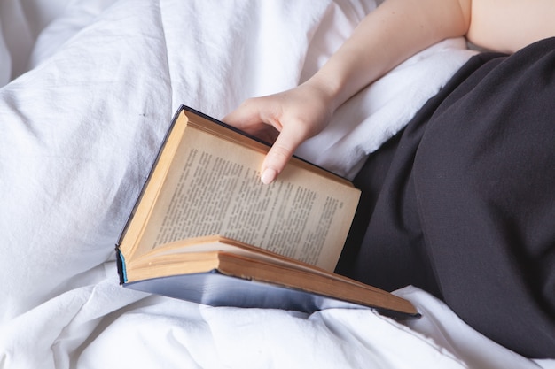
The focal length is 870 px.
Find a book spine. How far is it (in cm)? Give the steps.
Position in the image: (121, 265)
Opposite edges: (117, 245), (123, 283)
Size in pixels = √((123 - 117)² + (283 - 245)²) = 38 px
Real size ≈ 3.6 cm
Distance from the camera = focal length · real size / size in pixels = 870 · 3.6 / 38 = 82.4 cm
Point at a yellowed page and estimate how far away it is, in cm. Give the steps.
Position in the image: (248, 203)
Opposite edges: (163, 184), (349, 225)
Size in pixels = √((349 - 163)² + (225 - 184)²) = 190 px
Real size ≈ 18.4 cm
Distance from the camera = focal length · real size / size in pixels = 870 · 18.4 / 190 = 84.3 cm
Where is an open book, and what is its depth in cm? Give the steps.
Position in the image: (241, 228)
Opposite edges: (143, 191), (417, 313)
Size in pixels = √((417 - 143)² + (313 - 191)²) = 300 px
Real size ≈ 27.9 cm
Distance from the camera = focal length · real size / size in pixels = 870 · 27.9 / 300 = 80.9 cm
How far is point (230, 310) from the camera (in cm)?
82.9
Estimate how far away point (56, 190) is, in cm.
83.8
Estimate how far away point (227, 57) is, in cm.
93.4
